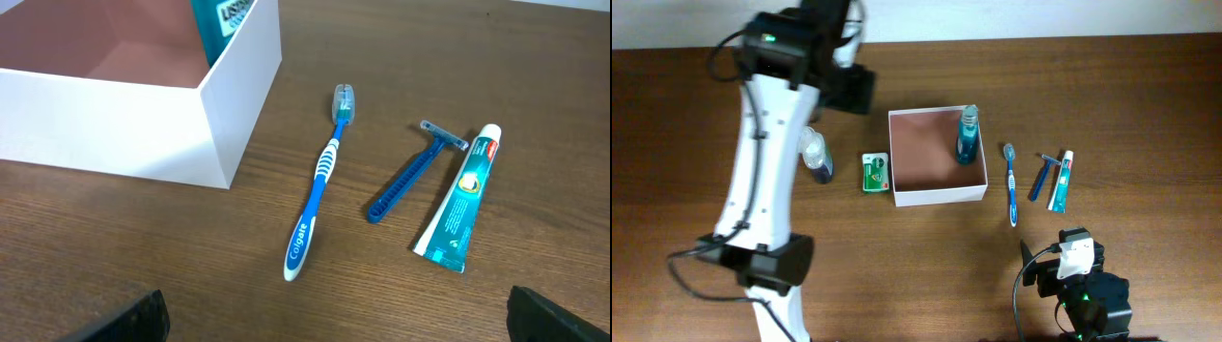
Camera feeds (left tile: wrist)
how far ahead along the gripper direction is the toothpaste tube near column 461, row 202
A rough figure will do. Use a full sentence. Along the gripper's pointing direction, the toothpaste tube near column 461, row 202 lies ahead of the fingertips by 0.15 m.
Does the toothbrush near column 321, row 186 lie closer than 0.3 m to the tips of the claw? Yes.
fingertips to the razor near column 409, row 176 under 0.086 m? No.
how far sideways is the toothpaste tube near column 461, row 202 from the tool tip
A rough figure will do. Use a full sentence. The arm's lateral step to align the jaws with the toothpaste tube near column 461, row 202 is 0.10 m right.
